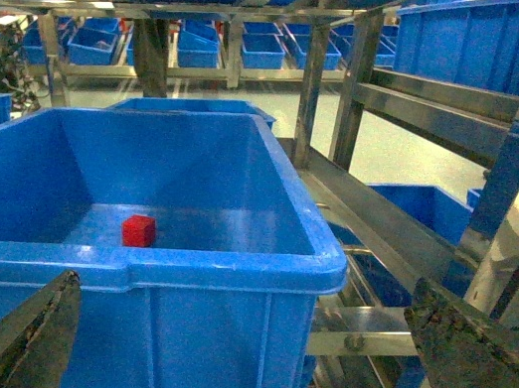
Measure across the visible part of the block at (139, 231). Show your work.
Real size ≈ 4.8 cm
Opposite edges: (121, 231), (155, 231)
Size in the image = 155 - 121 = 34 px
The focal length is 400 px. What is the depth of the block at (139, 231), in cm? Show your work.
Distance = focal length × real size / size in the image = 400 × 4.8 / 34 = 56.5 cm
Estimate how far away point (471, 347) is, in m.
0.08
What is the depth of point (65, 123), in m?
0.67
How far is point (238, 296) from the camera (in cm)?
22.6
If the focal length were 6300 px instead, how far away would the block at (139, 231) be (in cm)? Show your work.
Distance = focal length × real size / size in the image = 6300 × 4.8 / 34 = 889.4 cm
